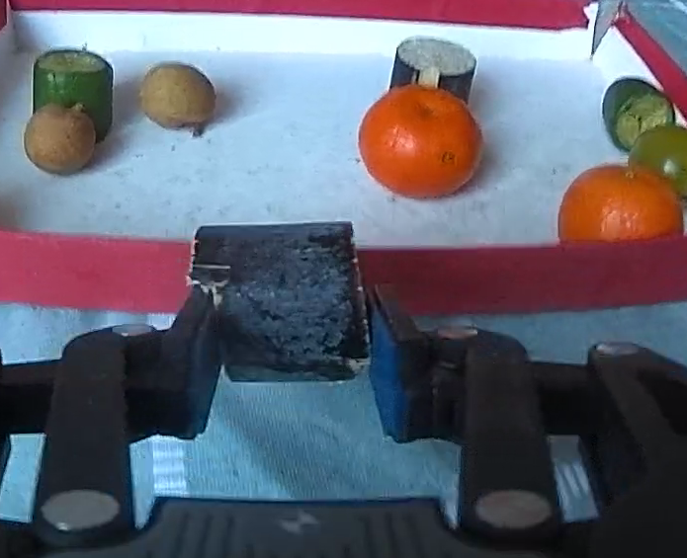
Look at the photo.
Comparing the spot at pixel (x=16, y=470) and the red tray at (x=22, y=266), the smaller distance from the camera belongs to the spot at pixel (x=16, y=470).
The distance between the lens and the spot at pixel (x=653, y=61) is 321 mm.
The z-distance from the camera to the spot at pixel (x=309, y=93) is 321 mm.
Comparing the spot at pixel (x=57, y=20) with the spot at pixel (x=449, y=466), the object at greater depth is the spot at pixel (x=57, y=20).
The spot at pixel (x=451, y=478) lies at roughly 188 mm from the camera.
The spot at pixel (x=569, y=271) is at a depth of 216 mm.
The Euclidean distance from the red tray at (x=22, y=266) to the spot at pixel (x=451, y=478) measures 134 mm.
